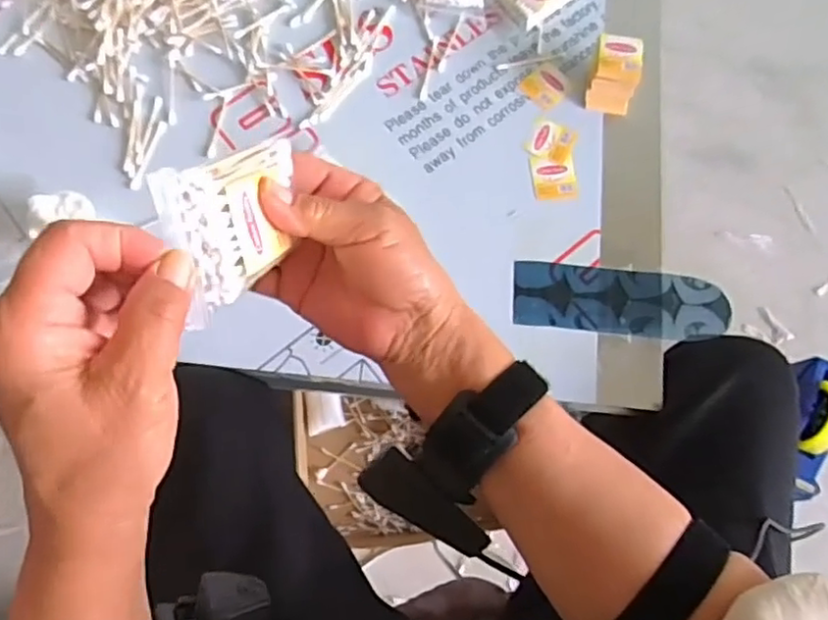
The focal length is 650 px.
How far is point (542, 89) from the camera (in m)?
0.63
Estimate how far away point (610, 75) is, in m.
0.60
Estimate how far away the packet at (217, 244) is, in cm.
28.4
